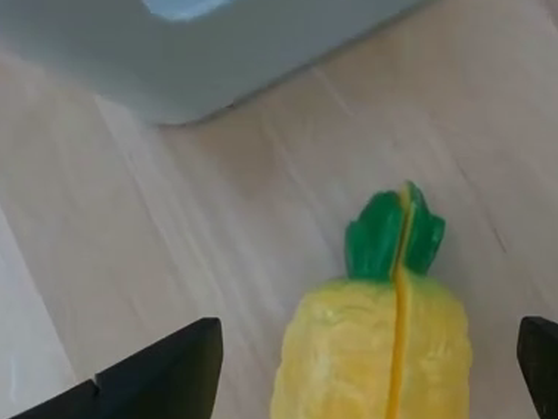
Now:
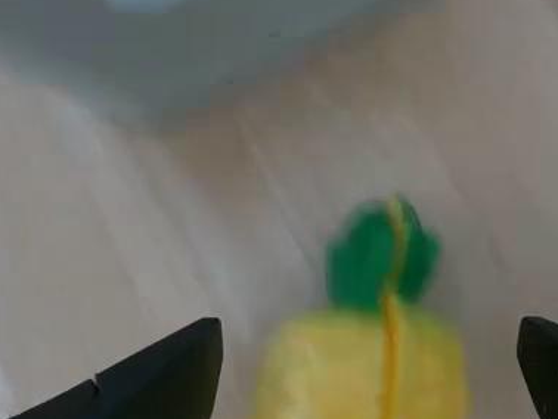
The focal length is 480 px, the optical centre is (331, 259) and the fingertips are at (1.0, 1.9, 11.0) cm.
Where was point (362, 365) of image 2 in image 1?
[375, 324]
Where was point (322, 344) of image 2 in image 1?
[340, 308]
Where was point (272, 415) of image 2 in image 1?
[299, 367]
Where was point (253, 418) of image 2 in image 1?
[284, 370]
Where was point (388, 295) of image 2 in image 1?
[398, 268]
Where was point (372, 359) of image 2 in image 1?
[385, 319]
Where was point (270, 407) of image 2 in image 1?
[298, 361]
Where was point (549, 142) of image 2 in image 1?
[547, 134]
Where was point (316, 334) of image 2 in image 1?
[335, 299]
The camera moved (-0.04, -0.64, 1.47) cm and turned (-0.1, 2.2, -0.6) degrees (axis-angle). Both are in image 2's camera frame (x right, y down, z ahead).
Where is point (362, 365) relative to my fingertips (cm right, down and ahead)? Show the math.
Match in image 1: (375, 324)
Lens distortion: small
With the camera's turn undone = (375, 324) rotated by (0.1, -2.2, 0.6) degrees = (356, 323)
Shift in y = 323 − 365 = -42 px
Pixels from centre = 323 − 259 = 64 px
Depth = (focal length × move down − pixels from centre × move ahead) ÷ shift = (480 × (-0.64) − 64 × 1.47) ÷ (-42) = (-307.2 − 94.08) ÷ (-42) = -401.28 ÷ (-42) = 9.6 cm
Right of the camera = (x − centre x) × depth ÷ focal length = (362 − 331) × 9.6 ÷ 480 = 0.6 cm
Down from the camera = (y − centre y) × depth ÷ focal length = (365 − 259) × 9.6 ÷ 480 = 2.1 cm
Offset = (right, down, depth) − fingertips = (0.6, 2.1, 9.6) − (1.0, 1.9, 11.0) = (-0.4, 0.2, -1.4) cm
Between the fingers? yes
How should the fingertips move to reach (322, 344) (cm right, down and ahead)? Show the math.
Match in image 1: (340, 308)
Lens distortion: small
With the camera's turn undone = (340, 308) rotated by (0.1, -2.2, 0.6) degrees = (321, 307)
Shift in y = 307 − 344 = -37 px
Pixels from centre = 307 − 259 = 48 px
Depth = (focal length × move down − pixels from centre × move ahead) ÷ shift = (480 × (-0.64) − 48 × 1.47) ÷ (-37) = (-307.2 − 70.56) ÷ (-37) = -377.76 ÷ (-37) = 10.2 cm
Right of the camera = (x − centre x) × depth ÷ focal length = (322 − 331) × 10.2 ÷ 480 = -0.2 cm
Down from the camera = (y − centre y) × depth ÷ focal length = (344 − 259) × 10.2 ÷ 480 = 1.8 cm
Offset = (right, down, depth) − fingertips = (-0.2, 1.8, 10.2) − (1.0, 1.9, 11.0) = (-1.2, -0.1, -0.8) cm
Between the fingers? yes
